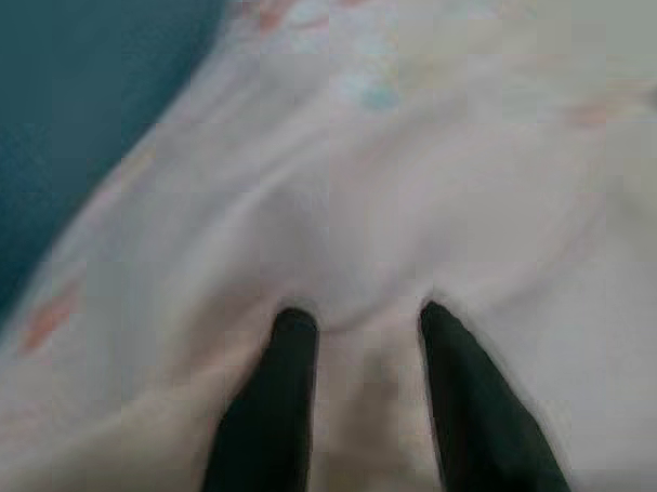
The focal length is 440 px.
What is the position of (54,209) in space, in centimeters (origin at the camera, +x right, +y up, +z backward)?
(-10.5, 1.4, -16.9)

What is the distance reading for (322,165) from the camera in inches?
5.14

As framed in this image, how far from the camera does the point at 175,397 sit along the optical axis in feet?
0.30

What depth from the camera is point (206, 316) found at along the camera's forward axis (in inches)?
4.07

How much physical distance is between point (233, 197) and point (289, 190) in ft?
0.05

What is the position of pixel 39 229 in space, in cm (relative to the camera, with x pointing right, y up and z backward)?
(-10.8, 0.6, -16.4)

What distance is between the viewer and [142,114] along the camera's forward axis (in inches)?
8.60

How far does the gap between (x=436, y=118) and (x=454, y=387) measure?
12.1 cm

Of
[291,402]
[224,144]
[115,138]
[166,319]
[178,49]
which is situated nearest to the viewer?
[291,402]

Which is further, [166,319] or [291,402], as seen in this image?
[166,319]

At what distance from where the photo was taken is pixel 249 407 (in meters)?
0.07

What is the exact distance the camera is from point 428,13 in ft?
0.80

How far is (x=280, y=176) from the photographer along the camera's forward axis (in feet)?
0.41

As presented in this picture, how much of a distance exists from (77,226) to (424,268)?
13.0 centimetres

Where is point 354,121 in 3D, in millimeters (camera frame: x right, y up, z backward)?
(9, 46, -162)

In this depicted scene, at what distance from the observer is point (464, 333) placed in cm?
8.6

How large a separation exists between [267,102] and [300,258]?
9.4 centimetres

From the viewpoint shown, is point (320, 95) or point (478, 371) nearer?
point (478, 371)

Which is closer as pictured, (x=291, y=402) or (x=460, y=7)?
(x=291, y=402)

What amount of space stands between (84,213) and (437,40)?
18.3cm

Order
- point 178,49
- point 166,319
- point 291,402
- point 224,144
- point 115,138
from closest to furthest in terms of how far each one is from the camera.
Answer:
point 291,402 → point 166,319 → point 224,144 → point 115,138 → point 178,49

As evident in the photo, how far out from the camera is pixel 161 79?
0.769 ft
